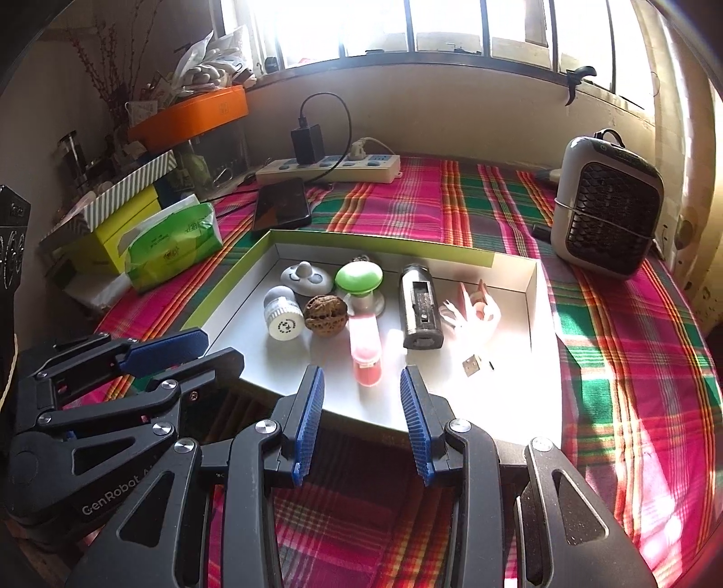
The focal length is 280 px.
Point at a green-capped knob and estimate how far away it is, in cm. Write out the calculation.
Position in the image: (360, 278)
Opposite edges: (335, 278), (382, 278)
Size in pixels = 382 - 335 = 47 px
Real size: about 3.3 cm
Distance = focal length * real size / size in pixels = 280 * 3.3 / 47 = 19.7 cm
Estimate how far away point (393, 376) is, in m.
0.172
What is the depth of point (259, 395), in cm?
14.8
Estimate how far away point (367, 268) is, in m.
0.201
